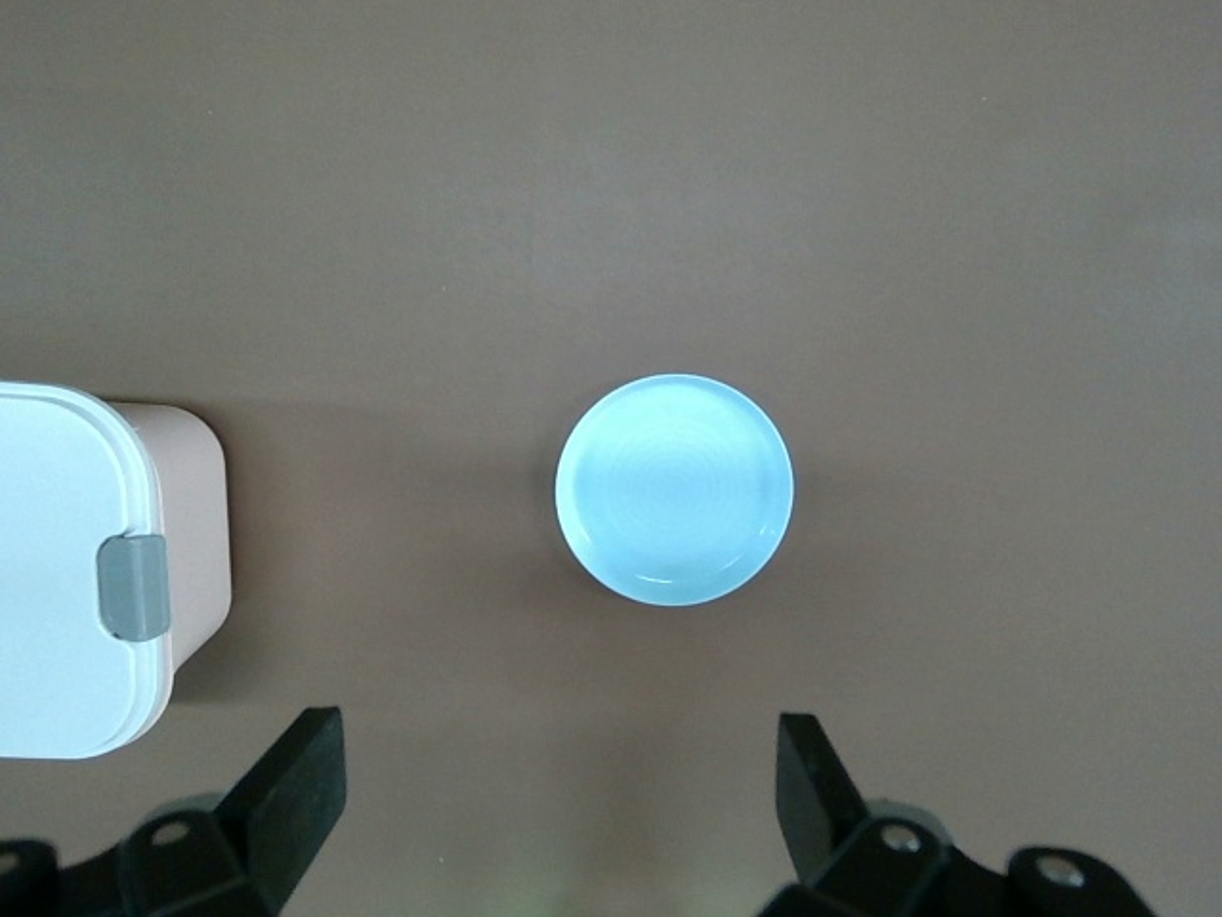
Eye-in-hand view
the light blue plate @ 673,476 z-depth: 58.7 centimeters.
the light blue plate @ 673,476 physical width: 18.4 centimeters.
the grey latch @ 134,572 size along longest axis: 6.4 centimeters.
